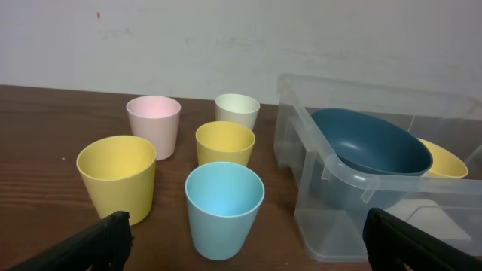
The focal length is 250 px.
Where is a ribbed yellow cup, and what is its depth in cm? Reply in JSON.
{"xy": [116, 161], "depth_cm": 29.3}
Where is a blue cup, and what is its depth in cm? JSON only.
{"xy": [224, 187], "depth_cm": 27.7}
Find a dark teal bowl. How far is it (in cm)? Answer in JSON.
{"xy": [373, 146], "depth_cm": 40.1}
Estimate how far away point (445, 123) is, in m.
0.479
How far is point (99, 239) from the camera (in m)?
0.075
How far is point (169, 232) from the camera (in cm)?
27.8
